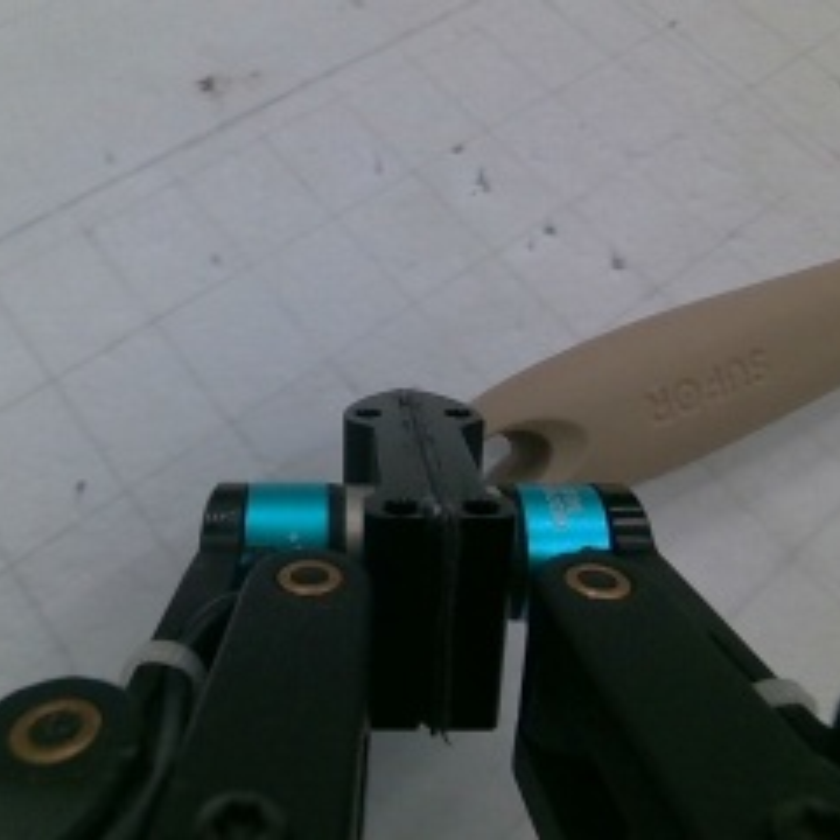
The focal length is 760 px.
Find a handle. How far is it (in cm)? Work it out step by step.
Position in the image: (670, 386)
Edges: (762, 284), (808, 402)
Span in the image = sqrt((808 - 762)**2 + (402 - 284)**2) = 127 px
True span ~ 2.1 cm
Distance = focal length * true span / span in the image = 760 * 2.1 / 127 = 12.6 cm
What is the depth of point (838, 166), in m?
0.159
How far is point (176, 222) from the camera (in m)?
0.142
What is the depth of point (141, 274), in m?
0.137
